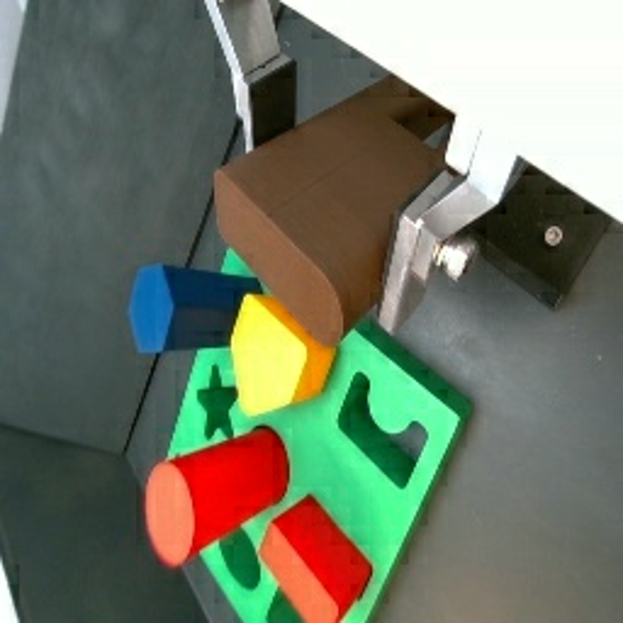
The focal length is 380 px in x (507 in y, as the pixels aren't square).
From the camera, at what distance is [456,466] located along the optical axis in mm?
293

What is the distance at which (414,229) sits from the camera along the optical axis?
0.368 feet

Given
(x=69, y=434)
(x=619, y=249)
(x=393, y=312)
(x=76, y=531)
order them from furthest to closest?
1. (x=69, y=434)
2. (x=76, y=531)
3. (x=619, y=249)
4. (x=393, y=312)

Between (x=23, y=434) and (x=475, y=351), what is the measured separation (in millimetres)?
548

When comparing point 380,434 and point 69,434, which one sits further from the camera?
point 69,434

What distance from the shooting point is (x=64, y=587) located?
1.345ft

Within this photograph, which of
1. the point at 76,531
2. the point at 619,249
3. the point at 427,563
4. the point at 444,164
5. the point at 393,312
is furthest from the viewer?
the point at 76,531

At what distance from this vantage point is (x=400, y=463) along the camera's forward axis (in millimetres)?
295

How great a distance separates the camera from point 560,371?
0.842 feet

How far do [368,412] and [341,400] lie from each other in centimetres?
5.3

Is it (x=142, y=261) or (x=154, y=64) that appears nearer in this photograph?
(x=154, y=64)

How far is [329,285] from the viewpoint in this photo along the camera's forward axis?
0.406ft

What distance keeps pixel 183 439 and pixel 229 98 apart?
0.901 feet

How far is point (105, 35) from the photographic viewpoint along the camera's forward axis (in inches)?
14.57

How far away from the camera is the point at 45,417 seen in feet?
1.625

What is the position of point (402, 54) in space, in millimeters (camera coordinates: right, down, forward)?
(19, -38, 74)

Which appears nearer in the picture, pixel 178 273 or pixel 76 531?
pixel 178 273

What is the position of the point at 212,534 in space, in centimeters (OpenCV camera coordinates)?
(-6.1, 11.0, 25.2)

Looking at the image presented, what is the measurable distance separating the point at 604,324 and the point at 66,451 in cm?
58.9

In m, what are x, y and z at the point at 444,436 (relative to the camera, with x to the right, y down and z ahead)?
(0.093, 0.061, 0.251)

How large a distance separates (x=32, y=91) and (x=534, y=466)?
0.510 metres

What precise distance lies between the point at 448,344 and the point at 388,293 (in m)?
0.188

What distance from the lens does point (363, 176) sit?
0.153m
